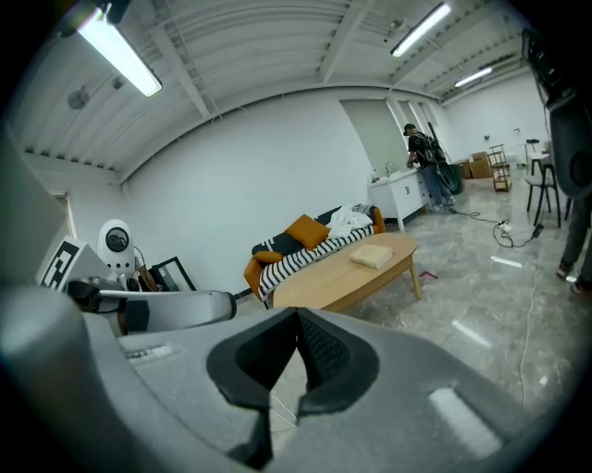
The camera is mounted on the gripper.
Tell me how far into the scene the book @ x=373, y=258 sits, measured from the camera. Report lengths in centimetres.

70 centimetres or so.

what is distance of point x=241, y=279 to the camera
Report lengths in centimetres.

198 centimetres from the camera.

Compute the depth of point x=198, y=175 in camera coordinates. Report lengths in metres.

1.67 metres or so.

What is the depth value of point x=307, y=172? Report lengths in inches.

Its depth is about 76 inches.

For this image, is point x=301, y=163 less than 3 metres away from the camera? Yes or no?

yes

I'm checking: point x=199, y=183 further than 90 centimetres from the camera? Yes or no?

yes

